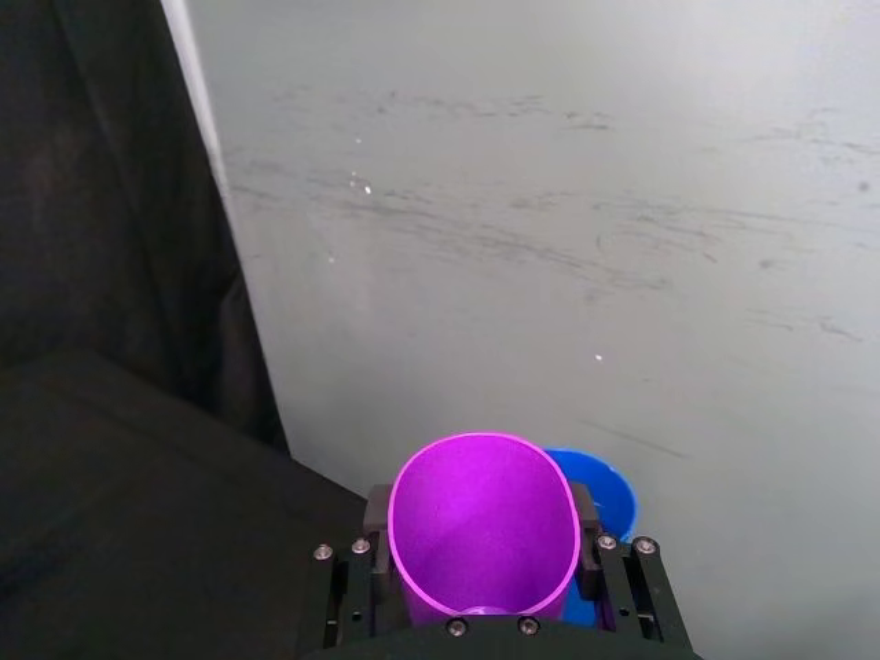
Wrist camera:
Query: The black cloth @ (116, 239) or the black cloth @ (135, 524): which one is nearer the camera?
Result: the black cloth @ (135, 524)
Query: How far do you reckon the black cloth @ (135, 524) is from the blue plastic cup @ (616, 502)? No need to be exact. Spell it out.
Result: forty centimetres
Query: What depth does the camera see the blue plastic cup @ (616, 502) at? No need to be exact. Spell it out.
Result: twenty-five centimetres
